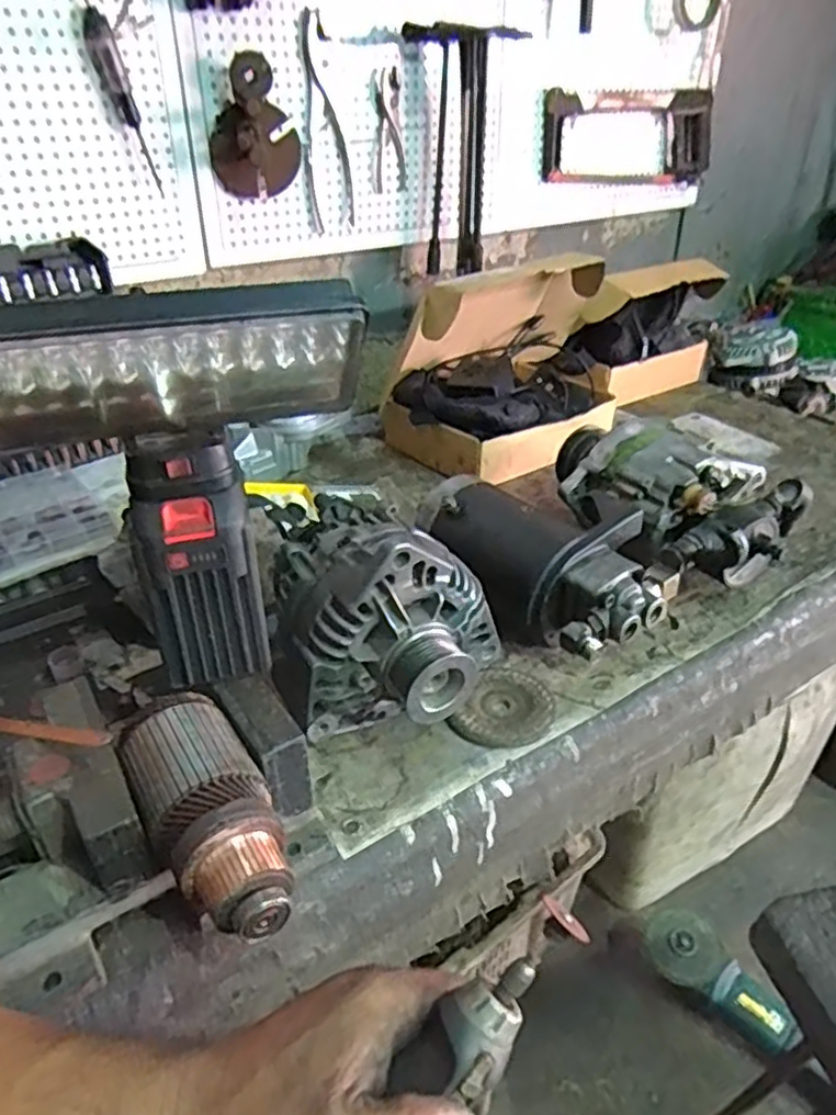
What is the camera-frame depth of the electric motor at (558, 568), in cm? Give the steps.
Edge pixels: (424, 507), (665, 615)
Real size parallel to the image plane ≈ 25.5 cm
Apparent size = √((665 - 424)² + (615 - 507)²) = 264 px
Focal length ≈ 760 px
Distance = focal length × real size / apparent size = 760 × 25.5 / 264 = 73.4 cm
